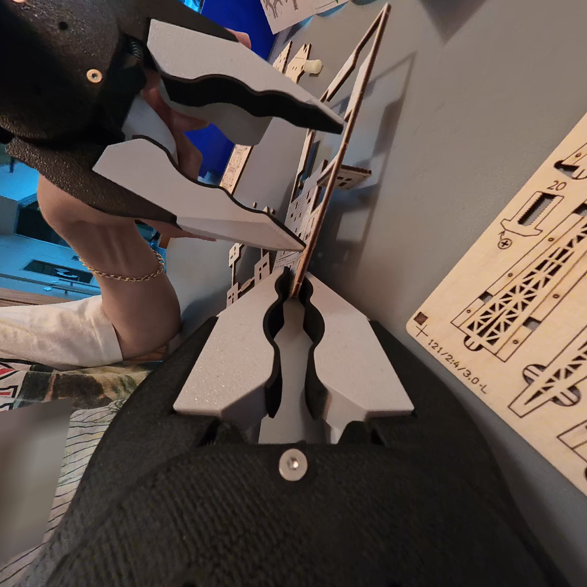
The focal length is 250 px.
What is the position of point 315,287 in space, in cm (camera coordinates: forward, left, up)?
(11.3, -1.0, 0.3)

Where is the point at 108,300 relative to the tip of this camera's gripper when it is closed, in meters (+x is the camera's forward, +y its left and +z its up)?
(0.138, 0.218, -0.023)

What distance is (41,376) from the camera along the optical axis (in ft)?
0.902

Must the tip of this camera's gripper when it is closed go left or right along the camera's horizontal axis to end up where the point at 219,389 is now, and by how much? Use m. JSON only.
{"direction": "left", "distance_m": 0.021}

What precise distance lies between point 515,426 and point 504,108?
11.7 centimetres

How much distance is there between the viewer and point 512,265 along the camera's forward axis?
0.268ft

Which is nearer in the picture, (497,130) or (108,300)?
(497,130)

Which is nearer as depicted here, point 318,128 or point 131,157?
point 131,157

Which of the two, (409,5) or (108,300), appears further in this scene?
(108,300)

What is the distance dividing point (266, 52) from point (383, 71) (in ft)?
1.152

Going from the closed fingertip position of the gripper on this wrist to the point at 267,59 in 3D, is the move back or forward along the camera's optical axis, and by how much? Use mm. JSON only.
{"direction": "forward", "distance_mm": 249}

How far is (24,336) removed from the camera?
286 millimetres

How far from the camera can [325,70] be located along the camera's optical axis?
0.748 feet

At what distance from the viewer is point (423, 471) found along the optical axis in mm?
49

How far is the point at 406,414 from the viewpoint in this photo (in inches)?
2.50

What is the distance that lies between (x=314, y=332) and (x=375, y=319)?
3.4cm

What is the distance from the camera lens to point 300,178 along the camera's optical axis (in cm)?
20.8

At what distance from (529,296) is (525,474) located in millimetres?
51

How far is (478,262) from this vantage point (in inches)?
3.53

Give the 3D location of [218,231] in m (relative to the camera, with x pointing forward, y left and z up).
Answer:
(0.122, 0.037, 0.031)

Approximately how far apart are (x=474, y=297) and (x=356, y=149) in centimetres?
12.6

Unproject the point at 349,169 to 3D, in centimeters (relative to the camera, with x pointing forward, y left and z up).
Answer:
(13.3, -3.0, 6.7)

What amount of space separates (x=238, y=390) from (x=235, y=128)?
0.534 ft

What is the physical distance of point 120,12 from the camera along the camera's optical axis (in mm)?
112

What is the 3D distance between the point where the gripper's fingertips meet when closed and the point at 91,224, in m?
0.169

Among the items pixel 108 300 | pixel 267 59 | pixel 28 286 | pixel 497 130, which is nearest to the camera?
pixel 497 130

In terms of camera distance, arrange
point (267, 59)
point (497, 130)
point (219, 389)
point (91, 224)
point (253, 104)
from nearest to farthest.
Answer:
point (219, 389) → point (497, 130) → point (253, 104) → point (91, 224) → point (267, 59)
